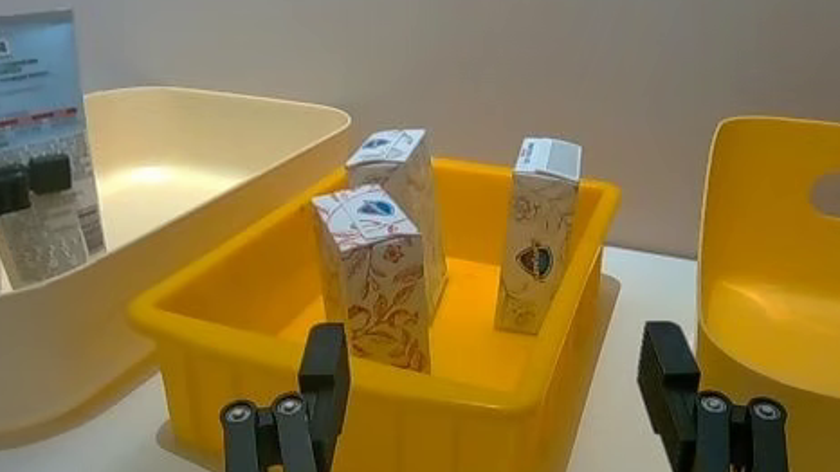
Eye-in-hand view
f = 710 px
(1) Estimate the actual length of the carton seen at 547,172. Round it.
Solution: That's around 4 inches.
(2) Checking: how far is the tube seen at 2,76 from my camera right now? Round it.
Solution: About 14 inches.
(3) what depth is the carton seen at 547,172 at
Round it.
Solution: Roughly 15 inches from the viewpoint.
